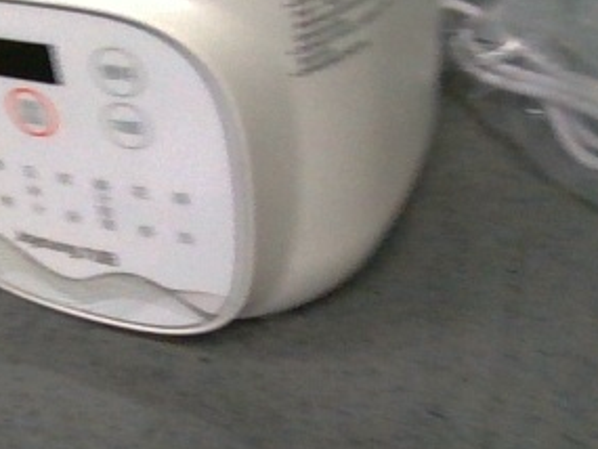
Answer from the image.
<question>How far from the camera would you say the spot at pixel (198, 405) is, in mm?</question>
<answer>315</answer>
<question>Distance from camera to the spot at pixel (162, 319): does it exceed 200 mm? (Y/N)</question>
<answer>Y</answer>
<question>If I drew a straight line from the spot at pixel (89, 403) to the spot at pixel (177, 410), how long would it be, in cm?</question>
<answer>3.6</answer>
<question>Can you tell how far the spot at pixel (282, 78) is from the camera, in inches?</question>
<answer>10.2</answer>
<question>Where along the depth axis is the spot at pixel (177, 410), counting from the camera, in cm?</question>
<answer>31.3</answer>
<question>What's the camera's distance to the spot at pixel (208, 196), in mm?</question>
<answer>268</answer>
